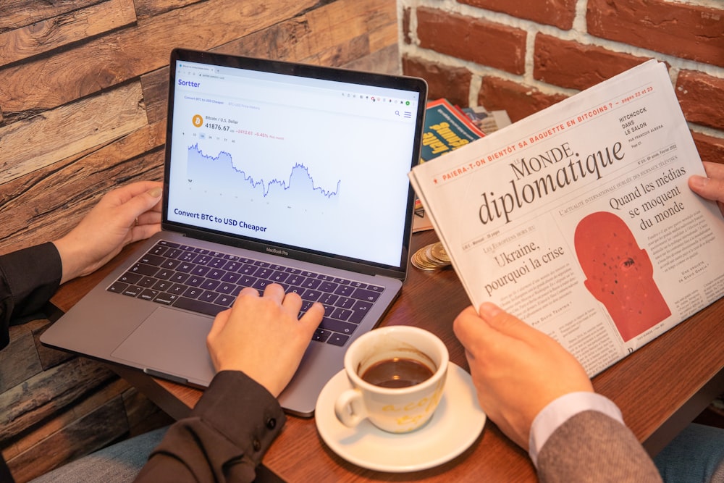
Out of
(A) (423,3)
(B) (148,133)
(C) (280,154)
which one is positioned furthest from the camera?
(A) (423,3)

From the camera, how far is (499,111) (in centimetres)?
129

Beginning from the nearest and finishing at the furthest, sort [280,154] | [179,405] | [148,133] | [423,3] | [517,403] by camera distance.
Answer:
[517,403], [179,405], [280,154], [148,133], [423,3]

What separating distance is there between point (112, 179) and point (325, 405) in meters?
0.60

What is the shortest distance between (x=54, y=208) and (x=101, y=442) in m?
0.46

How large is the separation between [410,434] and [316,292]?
10.5 inches

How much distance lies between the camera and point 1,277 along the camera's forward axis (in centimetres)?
91

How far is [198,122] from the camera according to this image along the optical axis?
97cm

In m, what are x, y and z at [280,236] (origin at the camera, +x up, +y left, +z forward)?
(0.01, 0.12, 0.94)

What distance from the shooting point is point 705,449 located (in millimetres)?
921

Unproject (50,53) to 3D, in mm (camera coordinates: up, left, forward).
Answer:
(269, 446, 952)

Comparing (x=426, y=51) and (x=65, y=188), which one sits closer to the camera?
(x=65, y=188)

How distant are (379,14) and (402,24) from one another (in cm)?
6

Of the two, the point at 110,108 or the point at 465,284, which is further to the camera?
the point at 110,108

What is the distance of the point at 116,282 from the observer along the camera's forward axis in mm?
942

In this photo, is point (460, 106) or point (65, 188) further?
point (460, 106)

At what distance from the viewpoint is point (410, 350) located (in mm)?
694

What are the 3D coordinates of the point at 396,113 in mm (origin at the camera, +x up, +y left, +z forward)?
(164, -44, 849)

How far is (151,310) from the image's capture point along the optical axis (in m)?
0.88

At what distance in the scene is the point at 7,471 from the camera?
93 centimetres

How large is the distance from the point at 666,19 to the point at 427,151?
417 millimetres

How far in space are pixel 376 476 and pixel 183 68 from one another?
640 millimetres

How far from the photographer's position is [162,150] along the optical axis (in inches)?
45.1
